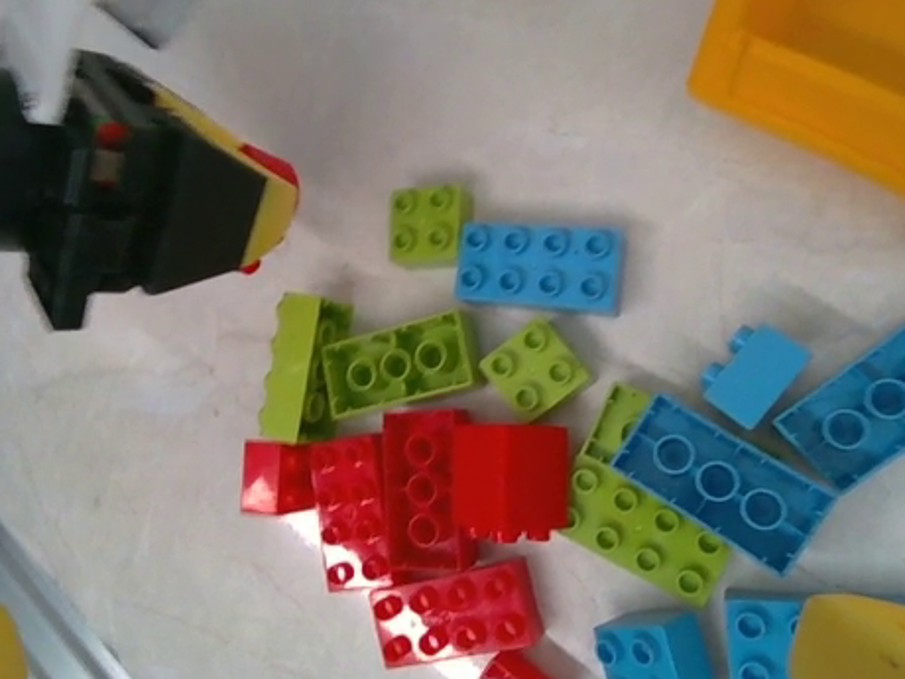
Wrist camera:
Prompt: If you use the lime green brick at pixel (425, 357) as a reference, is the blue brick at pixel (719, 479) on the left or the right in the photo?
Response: right

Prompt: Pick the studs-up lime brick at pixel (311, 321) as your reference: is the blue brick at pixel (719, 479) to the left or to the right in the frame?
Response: right

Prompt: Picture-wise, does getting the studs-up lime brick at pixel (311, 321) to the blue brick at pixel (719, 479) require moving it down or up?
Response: down

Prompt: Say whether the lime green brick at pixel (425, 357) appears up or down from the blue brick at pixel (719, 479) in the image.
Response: up

